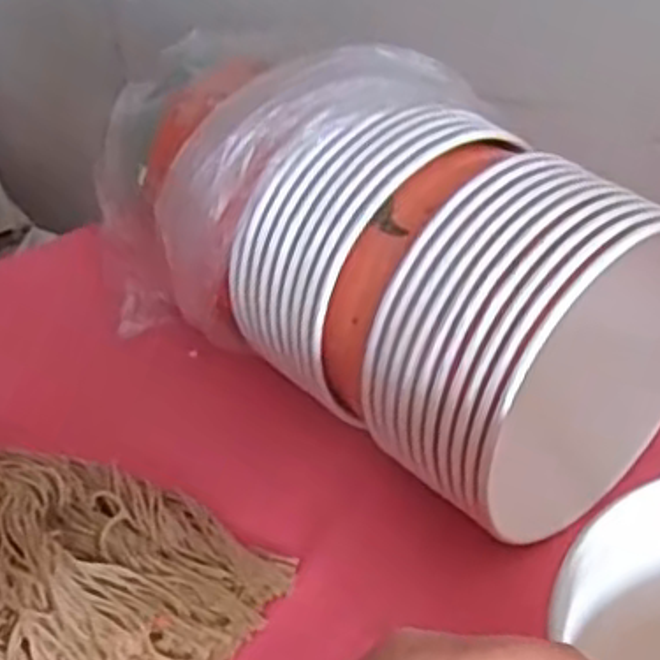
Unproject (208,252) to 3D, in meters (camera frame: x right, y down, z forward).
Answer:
(-0.061, -0.038, 0.516)

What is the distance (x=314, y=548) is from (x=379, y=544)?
0.033 m

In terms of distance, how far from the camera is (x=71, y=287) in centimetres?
65.2

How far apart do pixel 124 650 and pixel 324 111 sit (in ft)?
0.864

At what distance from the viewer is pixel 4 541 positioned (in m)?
0.428

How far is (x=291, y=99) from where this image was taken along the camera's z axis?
0.500 metres

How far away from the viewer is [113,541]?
1.512 feet

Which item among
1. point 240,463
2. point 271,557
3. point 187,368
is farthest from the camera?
point 187,368

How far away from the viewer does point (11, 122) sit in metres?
1.382

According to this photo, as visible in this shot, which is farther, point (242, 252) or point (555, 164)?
point (242, 252)

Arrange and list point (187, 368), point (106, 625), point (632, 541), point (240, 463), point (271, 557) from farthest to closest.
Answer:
point (187, 368) → point (240, 463) → point (271, 557) → point (106, 625) → point (632, 541)

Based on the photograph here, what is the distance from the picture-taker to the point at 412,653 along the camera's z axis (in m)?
0.235

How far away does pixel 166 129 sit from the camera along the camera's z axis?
0.559 metres

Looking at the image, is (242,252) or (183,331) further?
(183,331)

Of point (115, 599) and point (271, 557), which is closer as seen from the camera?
point (115, 599)

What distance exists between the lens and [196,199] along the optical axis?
1.673 feet

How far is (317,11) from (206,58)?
0.185 m

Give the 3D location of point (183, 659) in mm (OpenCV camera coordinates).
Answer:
(-63, 141, 424)

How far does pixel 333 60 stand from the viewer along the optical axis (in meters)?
0.526

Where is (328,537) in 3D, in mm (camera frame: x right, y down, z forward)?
(-1, 102, 484)

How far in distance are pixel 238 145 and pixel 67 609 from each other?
22.9 centimetres

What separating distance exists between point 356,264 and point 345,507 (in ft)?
0.399

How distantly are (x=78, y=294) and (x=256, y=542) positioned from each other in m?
0.236
